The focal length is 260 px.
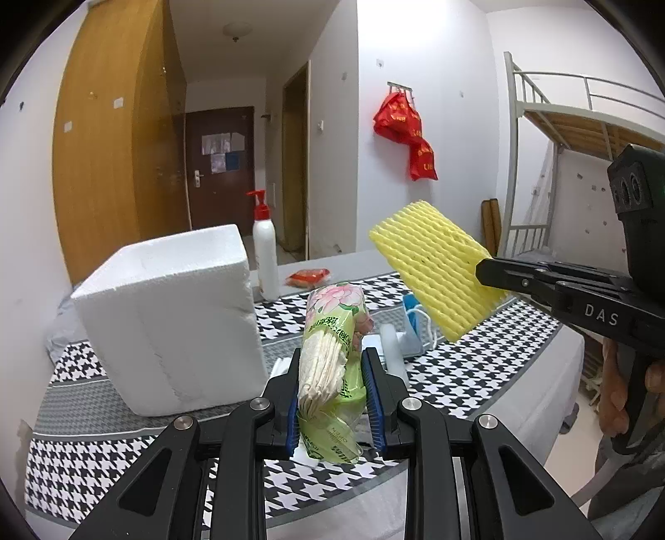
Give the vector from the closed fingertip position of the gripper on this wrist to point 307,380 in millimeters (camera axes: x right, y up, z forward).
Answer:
(-9, 5, -51)

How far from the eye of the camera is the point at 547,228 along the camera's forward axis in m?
1.59

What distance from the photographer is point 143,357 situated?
0.18m

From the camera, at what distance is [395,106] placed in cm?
120.0

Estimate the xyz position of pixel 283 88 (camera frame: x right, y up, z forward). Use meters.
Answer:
(-0.576, 2.267, 2.189)

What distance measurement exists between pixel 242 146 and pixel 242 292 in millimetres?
3850

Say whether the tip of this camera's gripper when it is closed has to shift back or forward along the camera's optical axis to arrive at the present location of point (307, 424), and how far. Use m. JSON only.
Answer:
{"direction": "back", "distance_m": 0.049}

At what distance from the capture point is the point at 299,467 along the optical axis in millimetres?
189

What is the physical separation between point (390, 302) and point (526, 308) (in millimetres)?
308

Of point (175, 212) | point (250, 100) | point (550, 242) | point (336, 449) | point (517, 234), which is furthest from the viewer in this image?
point (250, 100)

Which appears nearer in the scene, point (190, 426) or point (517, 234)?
point (190, 426)

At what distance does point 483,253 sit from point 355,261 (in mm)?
487

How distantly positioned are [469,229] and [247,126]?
3279 mm

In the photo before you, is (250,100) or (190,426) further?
(250,100)

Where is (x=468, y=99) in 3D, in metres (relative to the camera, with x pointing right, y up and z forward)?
(1.103, 1.567, 1.454)

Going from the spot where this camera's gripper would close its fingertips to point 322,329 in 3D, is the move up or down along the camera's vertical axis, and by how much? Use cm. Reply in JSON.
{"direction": "up", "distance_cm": 1.9}

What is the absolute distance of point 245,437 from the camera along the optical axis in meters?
0.06

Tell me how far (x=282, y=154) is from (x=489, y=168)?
2160mm

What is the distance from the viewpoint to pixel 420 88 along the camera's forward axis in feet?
4.18

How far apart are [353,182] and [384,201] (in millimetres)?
235

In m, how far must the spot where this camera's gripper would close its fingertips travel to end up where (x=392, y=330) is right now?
0.24

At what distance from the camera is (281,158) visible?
2.64 meters

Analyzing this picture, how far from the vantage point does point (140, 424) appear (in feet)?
0.65

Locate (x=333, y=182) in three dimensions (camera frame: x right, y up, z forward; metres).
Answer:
(-0.008, 0.747, 1.687)

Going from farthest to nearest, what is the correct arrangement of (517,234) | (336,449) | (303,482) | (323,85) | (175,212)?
(175,212) → (323,85) → (517,234) → (303,482) → (336,449)

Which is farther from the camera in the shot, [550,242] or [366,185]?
[550,242]

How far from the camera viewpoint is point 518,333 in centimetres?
35.8
